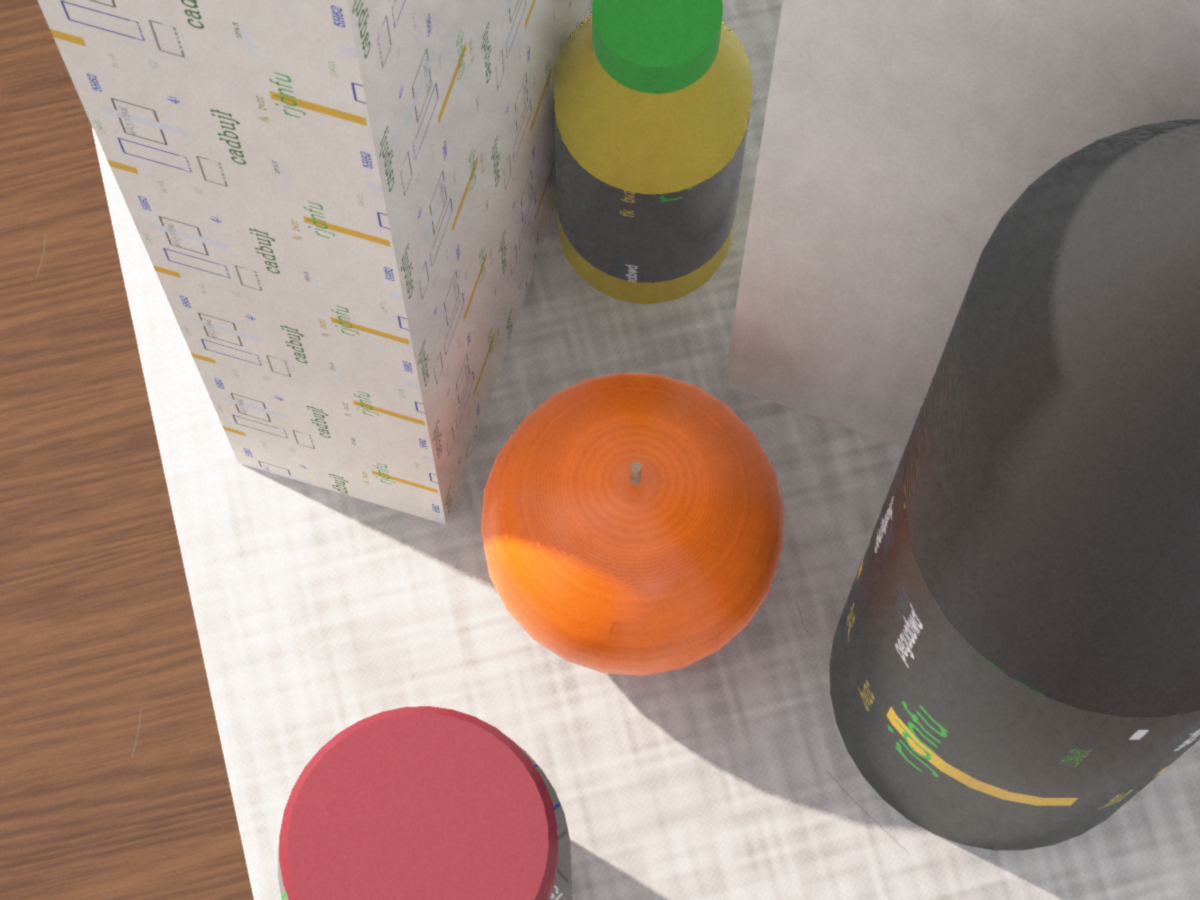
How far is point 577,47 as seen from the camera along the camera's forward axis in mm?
574

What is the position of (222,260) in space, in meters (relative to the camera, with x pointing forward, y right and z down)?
(0.496, -0.078, -0.039)

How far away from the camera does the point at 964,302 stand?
0.406 m

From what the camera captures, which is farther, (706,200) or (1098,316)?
(706,200)

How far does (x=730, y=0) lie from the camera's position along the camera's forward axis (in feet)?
2.243

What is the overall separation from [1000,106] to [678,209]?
15.1cm

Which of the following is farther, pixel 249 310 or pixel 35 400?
pixel 35 400

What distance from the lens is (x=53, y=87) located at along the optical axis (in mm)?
1554

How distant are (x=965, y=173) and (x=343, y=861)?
0.626ft

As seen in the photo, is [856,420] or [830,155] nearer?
[830,155]

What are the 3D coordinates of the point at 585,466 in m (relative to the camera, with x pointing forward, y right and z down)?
(0.567, -0.003, 0.004)

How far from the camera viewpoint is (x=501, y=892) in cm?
49.7

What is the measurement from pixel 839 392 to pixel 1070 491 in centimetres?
23.9

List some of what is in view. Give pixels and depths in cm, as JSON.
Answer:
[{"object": "bottle", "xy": [650, 145], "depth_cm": 57.0}]

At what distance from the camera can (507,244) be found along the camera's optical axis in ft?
1.960

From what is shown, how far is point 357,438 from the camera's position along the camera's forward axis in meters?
0.584

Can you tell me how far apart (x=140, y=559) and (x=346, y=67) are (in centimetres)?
109.3

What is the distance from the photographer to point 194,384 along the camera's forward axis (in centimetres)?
64.5
